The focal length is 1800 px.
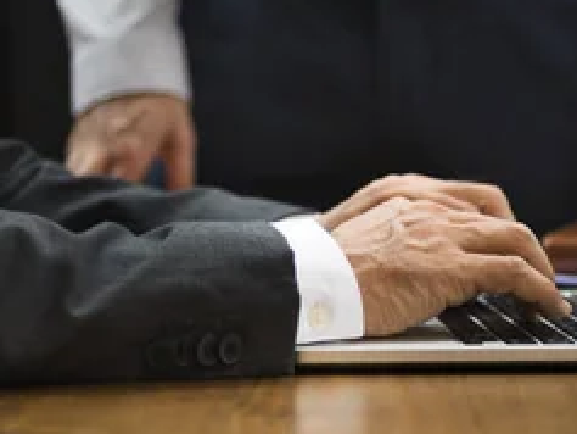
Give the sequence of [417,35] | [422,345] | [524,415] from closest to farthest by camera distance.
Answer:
[524,415] → [422,345] → [417,35]

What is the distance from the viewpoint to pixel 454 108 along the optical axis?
210 cm

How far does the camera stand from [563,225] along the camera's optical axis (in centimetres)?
215

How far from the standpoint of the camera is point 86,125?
216 cm

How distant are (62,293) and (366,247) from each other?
24 cm

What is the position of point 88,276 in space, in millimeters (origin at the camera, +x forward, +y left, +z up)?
(1105, 122, -36)

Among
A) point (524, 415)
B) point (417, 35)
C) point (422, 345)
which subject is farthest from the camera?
point (417, 35)

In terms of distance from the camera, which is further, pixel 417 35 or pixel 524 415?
pixel 417 35

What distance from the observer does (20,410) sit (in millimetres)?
1004

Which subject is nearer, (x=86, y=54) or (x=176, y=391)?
(x=176, y=391)

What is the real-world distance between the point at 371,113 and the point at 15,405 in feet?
3.70

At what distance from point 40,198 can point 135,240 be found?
1.79ft

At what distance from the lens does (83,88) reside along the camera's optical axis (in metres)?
2.15

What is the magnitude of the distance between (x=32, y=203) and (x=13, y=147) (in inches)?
3.8

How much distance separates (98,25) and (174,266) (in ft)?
3.51

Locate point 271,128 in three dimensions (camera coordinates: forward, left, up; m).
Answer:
(2.13, 0.02, 0.10)

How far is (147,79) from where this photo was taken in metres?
2.09

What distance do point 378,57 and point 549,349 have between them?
37.8 inches

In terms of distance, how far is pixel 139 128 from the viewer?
2.10m

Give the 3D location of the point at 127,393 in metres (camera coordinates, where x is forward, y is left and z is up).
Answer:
(1.06, 0.09, -0.10)

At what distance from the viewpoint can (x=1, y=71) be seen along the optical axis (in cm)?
301

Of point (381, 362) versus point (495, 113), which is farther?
point (495, 113)

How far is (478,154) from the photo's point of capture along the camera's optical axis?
6.96ft
